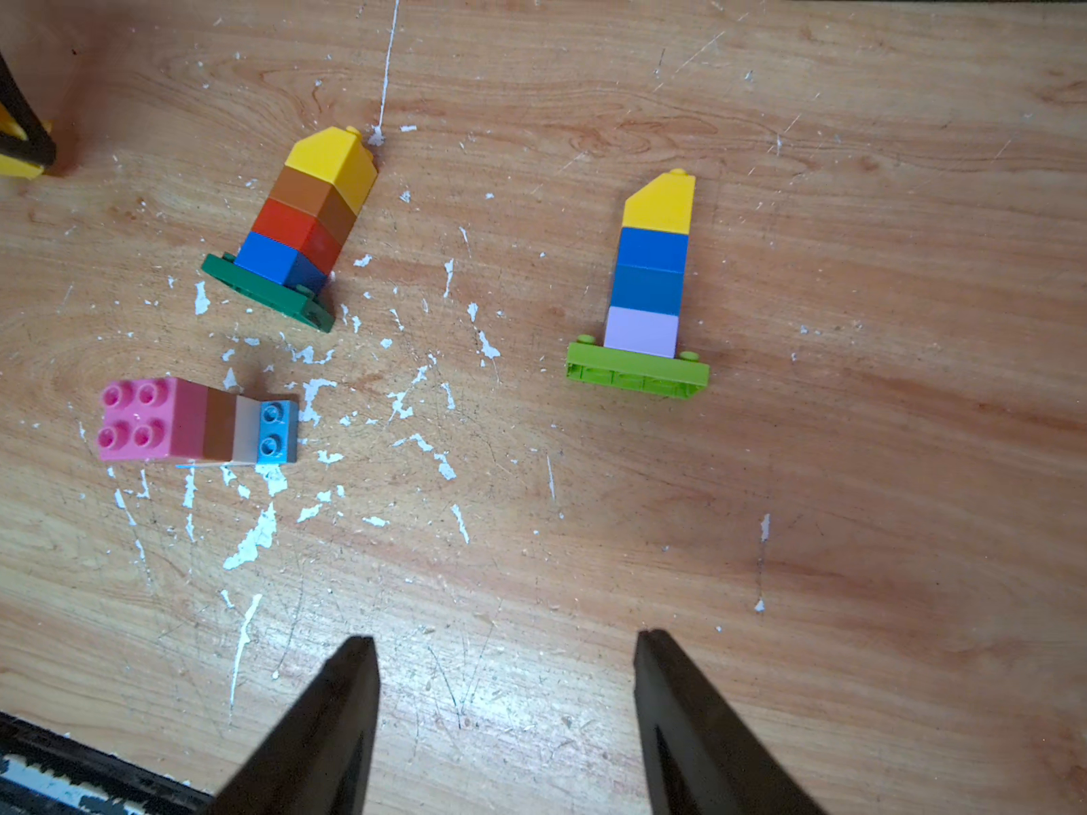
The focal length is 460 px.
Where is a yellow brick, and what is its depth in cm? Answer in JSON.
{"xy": [657, 208], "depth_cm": 22.3}
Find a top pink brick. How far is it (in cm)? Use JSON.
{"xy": [155, 411], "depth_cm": 19.1}
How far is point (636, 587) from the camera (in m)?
0.222
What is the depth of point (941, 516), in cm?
21.5
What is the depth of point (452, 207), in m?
0.270
